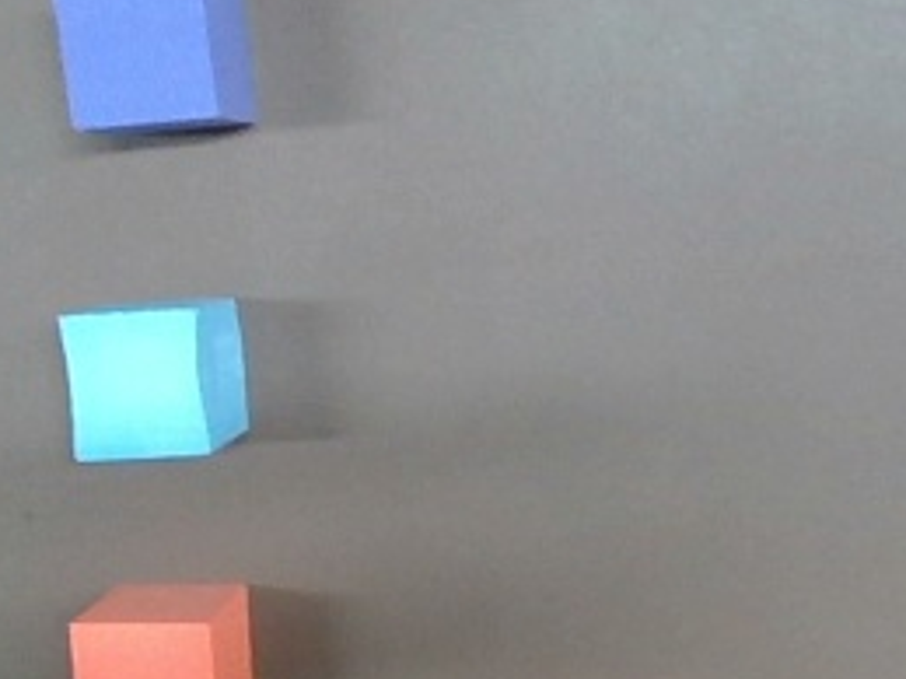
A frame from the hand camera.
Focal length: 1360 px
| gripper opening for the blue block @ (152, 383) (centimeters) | 7.6 |
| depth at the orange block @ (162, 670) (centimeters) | 58.3 |
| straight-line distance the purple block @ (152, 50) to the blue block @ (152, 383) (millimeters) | 131 |
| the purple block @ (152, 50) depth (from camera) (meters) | 0.527 |
